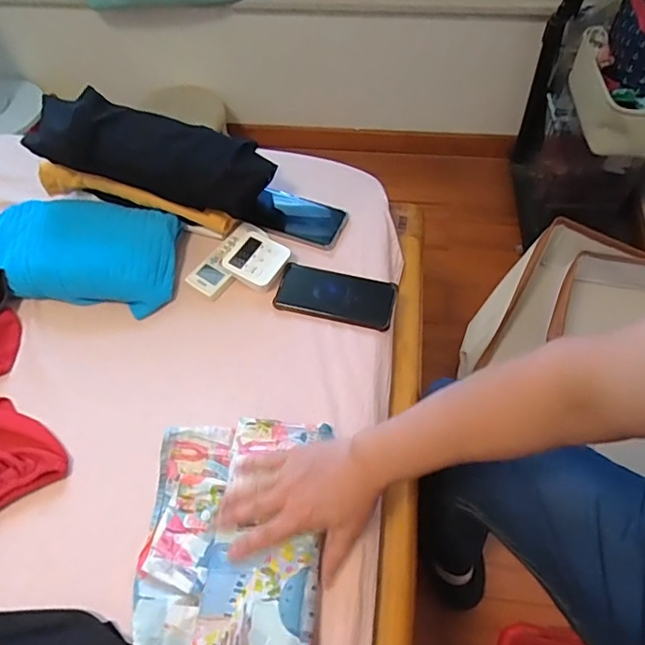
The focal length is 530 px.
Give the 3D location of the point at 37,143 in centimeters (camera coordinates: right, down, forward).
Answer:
(-40.1, -25.5, 75.1)

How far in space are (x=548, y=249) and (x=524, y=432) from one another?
901 mm

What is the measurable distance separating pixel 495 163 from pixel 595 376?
1.32 metres

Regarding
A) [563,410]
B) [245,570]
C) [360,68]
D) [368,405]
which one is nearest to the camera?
[563,410]

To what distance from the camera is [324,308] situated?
0.72 m

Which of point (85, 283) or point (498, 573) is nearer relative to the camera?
point (85, 283)

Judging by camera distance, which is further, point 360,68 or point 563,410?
point 360,68

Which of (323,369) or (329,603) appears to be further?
(323,369)

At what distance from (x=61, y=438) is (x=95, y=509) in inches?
4.02

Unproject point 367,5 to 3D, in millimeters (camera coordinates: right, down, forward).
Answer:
(111, -775, 1256)

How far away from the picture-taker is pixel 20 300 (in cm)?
77.6

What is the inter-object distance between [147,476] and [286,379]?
19.8 cm

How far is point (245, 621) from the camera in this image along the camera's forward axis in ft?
1.74

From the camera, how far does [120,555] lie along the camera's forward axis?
1.958ft

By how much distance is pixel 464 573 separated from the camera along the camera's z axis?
37.55 inches

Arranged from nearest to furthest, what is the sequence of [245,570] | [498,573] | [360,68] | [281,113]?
[245,570] → [498,573] → [360,68] → [281,113]

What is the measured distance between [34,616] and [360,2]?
4.393ft

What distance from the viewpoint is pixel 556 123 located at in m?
1.21

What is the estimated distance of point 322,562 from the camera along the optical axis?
56.7 centimetres

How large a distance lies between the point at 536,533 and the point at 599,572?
6.8 cm

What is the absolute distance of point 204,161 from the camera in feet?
2.44

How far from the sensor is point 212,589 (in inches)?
21.79

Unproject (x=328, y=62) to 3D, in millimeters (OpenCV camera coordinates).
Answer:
(18, -744, 1485)
